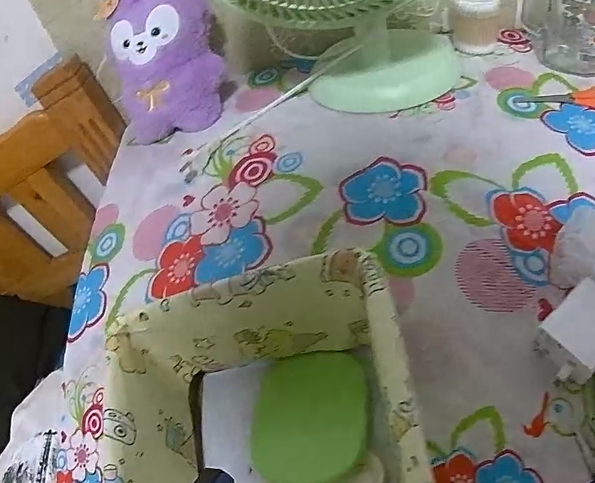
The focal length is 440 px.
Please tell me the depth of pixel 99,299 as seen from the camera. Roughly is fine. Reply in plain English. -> Looks like 40 cm.
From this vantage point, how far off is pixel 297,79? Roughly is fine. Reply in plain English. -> Looks like 53 cm.
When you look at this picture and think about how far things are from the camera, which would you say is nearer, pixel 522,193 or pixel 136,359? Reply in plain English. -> Pixel 136,359.
